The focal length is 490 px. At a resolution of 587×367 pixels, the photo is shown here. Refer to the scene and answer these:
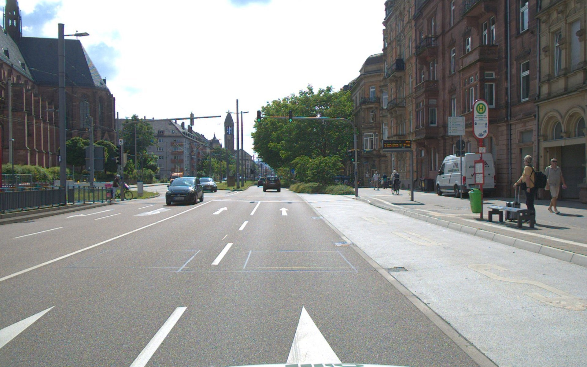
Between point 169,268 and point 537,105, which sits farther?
point 537,105

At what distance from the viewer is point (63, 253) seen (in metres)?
9.95

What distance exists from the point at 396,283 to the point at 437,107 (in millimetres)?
35481

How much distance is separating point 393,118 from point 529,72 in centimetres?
2837

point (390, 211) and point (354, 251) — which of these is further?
point (390, 211)

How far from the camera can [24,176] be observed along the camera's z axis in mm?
62140

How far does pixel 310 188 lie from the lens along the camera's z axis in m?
47.2

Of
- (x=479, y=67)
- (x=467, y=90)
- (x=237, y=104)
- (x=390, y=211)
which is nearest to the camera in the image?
(x=390, y=211)

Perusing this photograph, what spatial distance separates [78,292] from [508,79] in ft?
90.2

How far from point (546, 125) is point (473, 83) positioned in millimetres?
6518

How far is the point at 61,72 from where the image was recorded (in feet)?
81.7

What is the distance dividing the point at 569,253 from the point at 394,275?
311 centimetres

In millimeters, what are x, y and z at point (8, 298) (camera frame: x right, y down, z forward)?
(-3690, 1435, 6288)

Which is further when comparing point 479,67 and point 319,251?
point 479,67

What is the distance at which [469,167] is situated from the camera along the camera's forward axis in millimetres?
28667

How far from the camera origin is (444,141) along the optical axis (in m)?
39.5

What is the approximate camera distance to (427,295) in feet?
21.3

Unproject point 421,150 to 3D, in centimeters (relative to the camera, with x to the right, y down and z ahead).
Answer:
(1174, -273, 4695)

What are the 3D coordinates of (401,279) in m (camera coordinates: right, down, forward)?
(1.59, 1.45, 7.59)

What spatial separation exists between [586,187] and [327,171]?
26.6m

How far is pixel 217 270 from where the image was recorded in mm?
8211

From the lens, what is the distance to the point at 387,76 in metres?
54.7

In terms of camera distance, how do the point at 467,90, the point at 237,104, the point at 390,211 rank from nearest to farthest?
1. the point at 390,211
2. the point at 467,90
3. the point at 237,104
